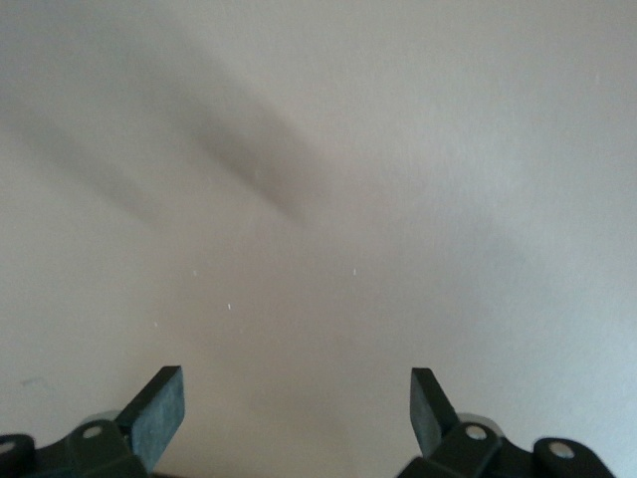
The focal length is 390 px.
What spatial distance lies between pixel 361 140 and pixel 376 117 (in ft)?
0.05

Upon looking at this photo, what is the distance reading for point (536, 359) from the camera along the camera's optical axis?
0.32m

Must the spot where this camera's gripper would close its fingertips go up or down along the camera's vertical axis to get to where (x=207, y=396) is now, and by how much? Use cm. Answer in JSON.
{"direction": "down", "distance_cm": 6.8}

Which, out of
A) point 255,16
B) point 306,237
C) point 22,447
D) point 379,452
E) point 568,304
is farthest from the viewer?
point 379,452

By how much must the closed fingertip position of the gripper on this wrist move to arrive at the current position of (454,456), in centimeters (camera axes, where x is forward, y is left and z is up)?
(-7.1, -4.3, 1.0)

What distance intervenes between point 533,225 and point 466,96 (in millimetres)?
103

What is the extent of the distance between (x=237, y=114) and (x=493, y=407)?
0.32 meters

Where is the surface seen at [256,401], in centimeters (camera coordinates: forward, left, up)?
(33.0, 5.6, -13.6)

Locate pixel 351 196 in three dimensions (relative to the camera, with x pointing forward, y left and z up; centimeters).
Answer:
(24.9, -1.9, 3.0)

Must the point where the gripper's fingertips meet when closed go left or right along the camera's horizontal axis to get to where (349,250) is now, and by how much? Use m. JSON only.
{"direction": "right", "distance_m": 0.030}

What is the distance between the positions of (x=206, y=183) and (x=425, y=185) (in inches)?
5.48

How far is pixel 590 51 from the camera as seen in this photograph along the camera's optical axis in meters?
0.21

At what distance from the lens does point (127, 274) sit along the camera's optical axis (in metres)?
0.27

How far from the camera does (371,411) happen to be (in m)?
0.34

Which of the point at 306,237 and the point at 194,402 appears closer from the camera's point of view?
the point at 306,237

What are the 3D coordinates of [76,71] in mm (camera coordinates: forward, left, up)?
(212, 136, 95)

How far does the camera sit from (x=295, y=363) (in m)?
0.31

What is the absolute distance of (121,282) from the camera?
0.894 feet

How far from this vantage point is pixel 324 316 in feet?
0.95

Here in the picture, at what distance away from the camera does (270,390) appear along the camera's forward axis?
32.5 centimetres

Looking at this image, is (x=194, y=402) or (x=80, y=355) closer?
(x=80, y=355)

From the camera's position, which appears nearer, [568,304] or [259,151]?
[259,151]

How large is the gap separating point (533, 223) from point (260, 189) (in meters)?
0.19

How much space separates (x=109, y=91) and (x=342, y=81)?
0.434ft

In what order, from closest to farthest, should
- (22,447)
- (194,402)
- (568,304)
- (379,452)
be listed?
(22,447), (568,304), (194,402), (379,452)

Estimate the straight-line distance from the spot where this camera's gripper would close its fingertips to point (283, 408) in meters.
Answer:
0.19

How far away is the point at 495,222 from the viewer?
0.855ft
